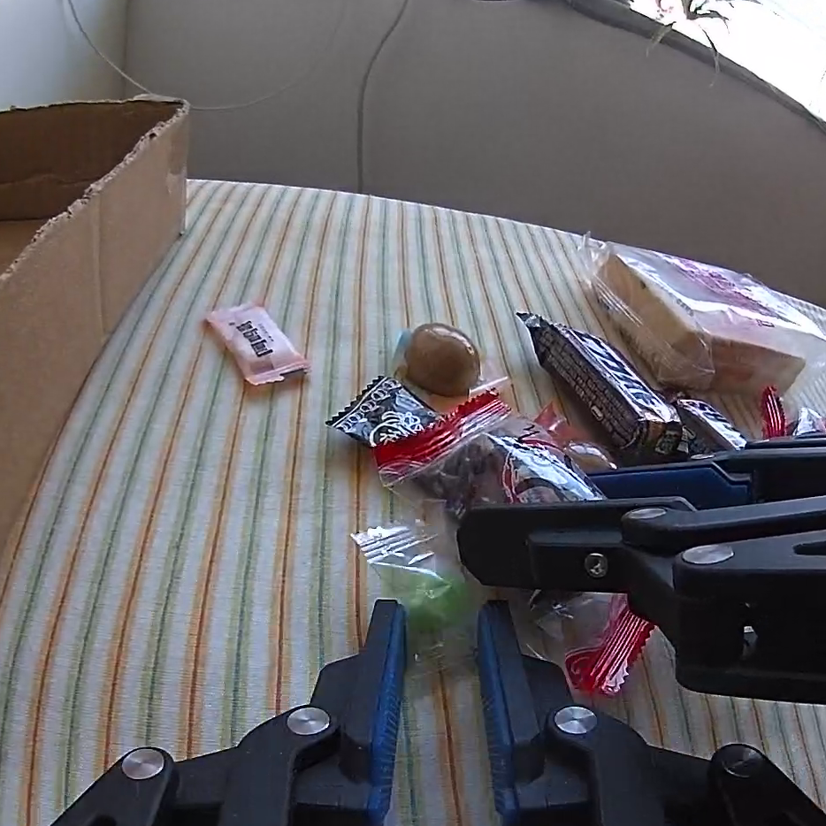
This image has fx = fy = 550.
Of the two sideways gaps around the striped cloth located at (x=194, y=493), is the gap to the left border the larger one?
no
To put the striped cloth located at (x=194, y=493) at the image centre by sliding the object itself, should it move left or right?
right
